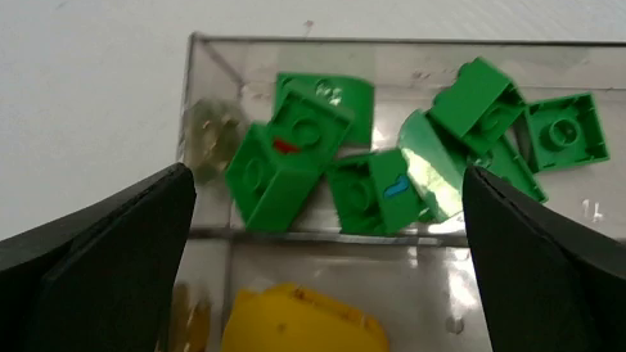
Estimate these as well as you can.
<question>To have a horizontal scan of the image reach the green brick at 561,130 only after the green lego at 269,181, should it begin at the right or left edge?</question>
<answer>left</answer>
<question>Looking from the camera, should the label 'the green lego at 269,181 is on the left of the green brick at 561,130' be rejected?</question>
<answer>no</answer>
